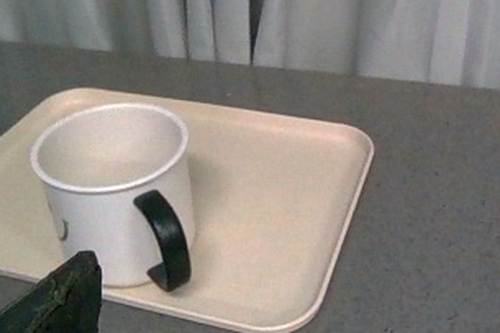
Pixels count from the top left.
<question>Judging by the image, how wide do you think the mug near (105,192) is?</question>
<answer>About 8.4 centimeters.</answer>
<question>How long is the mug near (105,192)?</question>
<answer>About 12.0 centimeters.</answer>
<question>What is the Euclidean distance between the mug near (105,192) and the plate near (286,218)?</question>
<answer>About 14.5 centimeters.</answer>
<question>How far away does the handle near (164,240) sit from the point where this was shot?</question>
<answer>About 36.8 centimeters.</answer>
